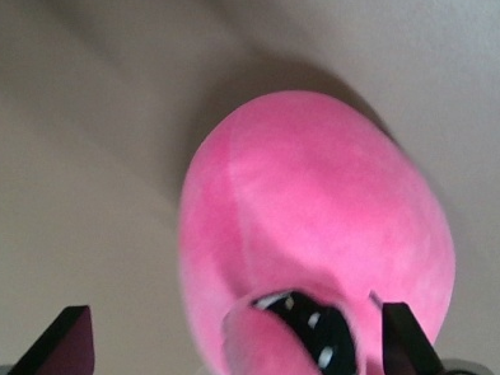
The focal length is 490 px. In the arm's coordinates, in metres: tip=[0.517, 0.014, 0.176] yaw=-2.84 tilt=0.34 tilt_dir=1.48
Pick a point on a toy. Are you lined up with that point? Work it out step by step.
Toy: at (311, 220)
Spot straight below the gripper: (267, 189)
Gap right in the image ≈ 0.021 m
Gap up in the image ≈ -0.010 m
Image right, in the arm's axes = (cos(yaw), sin(yaw)) = (cos(-2.84), sin(-2.84)) = (-0.955, -0.297)
Image up, in the arm's axes = (-sin(yaw), cos(yaw)) = (0.297, -0.955)
Move = gap right × image right + gap up × image up = 0.021 × (-0.955, -0.297) + (-0.010) × (0.297, -0.955) = (-0.023, 0.003) m
New position = tip + move = (0.517, 0.014) + (-0.023, 0.003) = (0.494, 0.017) m
Length of the move = √((-0.023)² + 0.003²) = 0.023 m
Lined up (within 0.02 m)? 0.023 ≥ 0.02, so no
